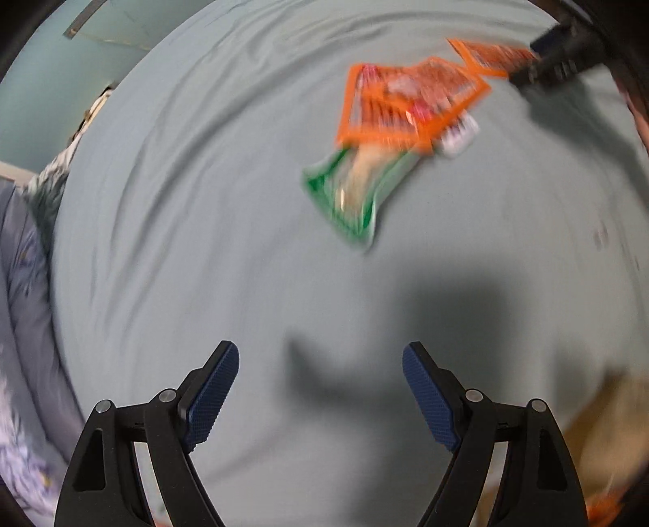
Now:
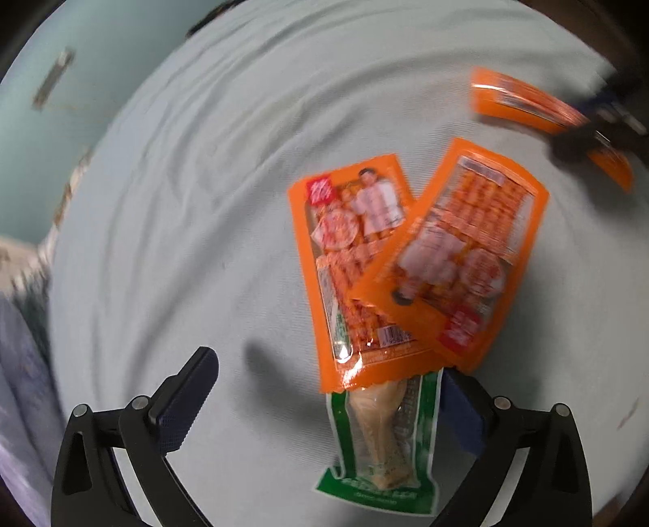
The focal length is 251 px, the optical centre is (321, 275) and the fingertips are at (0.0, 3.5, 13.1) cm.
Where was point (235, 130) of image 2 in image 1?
[306, 29]
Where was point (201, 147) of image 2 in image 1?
[276, 37]
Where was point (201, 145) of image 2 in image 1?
[277, 36]
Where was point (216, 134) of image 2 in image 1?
[290, 31]
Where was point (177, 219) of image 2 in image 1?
[253, 69]
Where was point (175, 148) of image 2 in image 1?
[252, 37]
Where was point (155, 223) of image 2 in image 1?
[232, 72]
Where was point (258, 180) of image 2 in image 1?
[321, 47]
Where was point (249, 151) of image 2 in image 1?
[315, 38]
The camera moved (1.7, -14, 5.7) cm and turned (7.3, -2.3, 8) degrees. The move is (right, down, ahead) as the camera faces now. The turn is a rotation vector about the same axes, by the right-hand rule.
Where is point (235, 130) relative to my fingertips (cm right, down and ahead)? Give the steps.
Same point in image 1: (306, 29)
Lens distortion: too large to triangulate
Depth ~ 15.5 cm
Right of the camera ~ -6.4 cm
Down from the camera ~ -10.7 cm
From the fingertips = (right, down, depth) - fingertips = (-6.4, -10.7, 15.5) - (0.0, 3.5, 13.1) = (-6.4, -14.2, 2.4) cm
If I closed now, would that point be between the fingertips? no
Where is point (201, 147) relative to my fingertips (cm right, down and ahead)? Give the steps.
Same point in image 1: (276, 37)
Lens distortion: too large to triangulate
Depth ~ 16.7 cm
Right of the camera ~ -9.8 cm
Down from the camera ~ -10.4 cm
From the fingertips = (right, down, depth) - fingertips = (-9.8, -10.4, 16.7) - (0.0, 3.5, 13.1) = (-9.8, -13.9, 3.6) cm
If I closed now, would that point be between the fingertips? no
